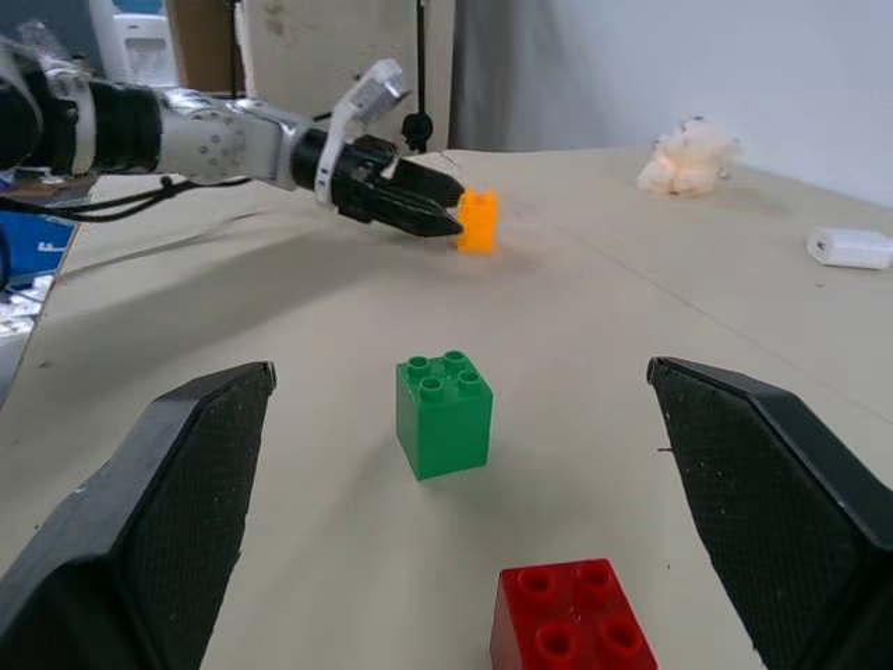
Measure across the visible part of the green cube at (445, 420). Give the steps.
Actual size ≈ 4.8 cm
Edge pixels: (436, 357), (453, 470)
Size in pixels = √((453 - 436)² + (470 - 357)²) = 114 px
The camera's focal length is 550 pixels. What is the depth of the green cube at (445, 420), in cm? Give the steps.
Depth = focal length · actual size / size in pixels = 550 · 4.8 / 114 = 23.2 cm
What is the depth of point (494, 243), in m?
0.46
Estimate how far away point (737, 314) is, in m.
0.36
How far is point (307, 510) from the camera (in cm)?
21.1
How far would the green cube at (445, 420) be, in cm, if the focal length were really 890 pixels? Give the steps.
Depth = focal length · actual size / size in pixels = 890 · 4.8 / 114 = 37.5 cm
